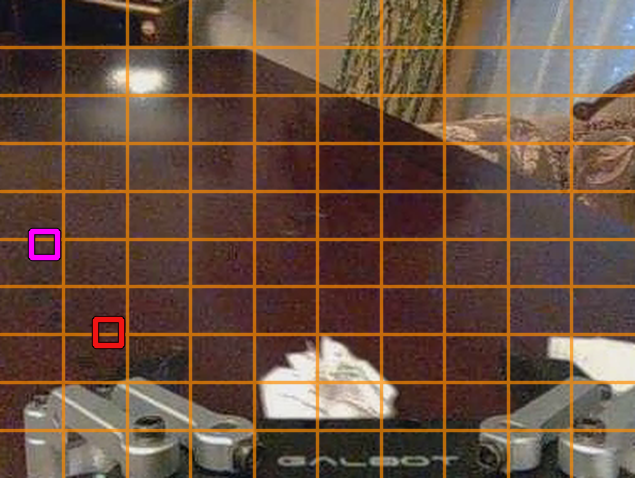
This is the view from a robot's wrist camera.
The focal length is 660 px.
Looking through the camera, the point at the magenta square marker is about 0.306 metres away.
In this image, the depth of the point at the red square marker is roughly 0.257 metres.
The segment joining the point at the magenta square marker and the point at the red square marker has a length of 0.075 metres.
